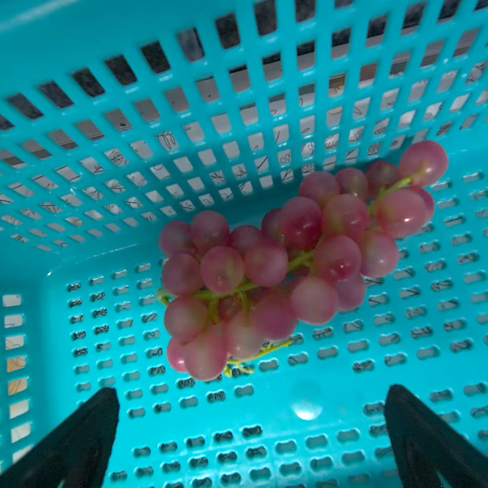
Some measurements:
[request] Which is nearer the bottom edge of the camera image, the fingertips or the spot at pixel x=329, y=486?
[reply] The spot at pixel x=329, y=486.
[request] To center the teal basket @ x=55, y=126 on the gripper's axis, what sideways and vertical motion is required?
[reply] Left by 6.6cm, then up by 8.0cm.
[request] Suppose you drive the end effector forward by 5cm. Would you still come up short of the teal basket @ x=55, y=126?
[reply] No.
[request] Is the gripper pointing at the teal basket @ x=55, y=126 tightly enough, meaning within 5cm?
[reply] No.
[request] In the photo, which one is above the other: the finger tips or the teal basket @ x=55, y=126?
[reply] The teal basket @ x=55, y=126.
